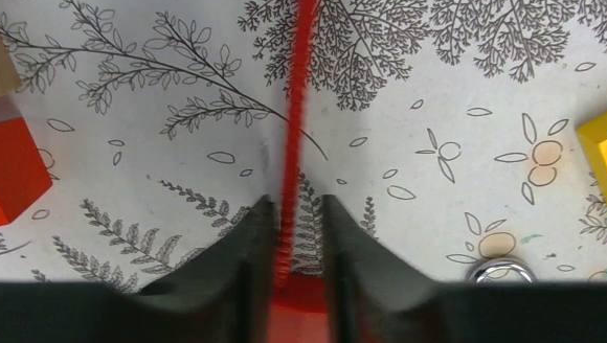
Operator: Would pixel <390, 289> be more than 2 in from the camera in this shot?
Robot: yes
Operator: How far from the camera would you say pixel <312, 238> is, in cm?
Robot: That's 15.9 cm.
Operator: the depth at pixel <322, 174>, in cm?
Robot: 14.8 cm.
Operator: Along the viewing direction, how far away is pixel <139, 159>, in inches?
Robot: I'd estimate 5.7 in.
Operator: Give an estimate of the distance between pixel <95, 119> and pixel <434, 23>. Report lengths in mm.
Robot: Straight line: 107 mm.
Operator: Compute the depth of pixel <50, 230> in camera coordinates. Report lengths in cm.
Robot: Roughly 15.7 cm from the viewpoint.
